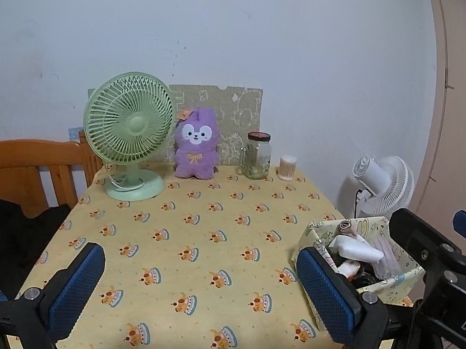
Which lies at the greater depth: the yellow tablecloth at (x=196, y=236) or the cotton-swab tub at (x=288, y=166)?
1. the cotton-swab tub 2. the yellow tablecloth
1
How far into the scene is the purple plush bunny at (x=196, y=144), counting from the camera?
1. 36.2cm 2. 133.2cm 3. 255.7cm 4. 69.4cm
4
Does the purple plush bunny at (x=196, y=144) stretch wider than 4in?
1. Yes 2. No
1
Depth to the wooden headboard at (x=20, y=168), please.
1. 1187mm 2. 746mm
2
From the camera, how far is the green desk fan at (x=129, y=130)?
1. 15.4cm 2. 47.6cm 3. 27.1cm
2
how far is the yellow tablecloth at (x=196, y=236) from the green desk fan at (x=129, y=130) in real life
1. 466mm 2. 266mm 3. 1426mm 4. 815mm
2
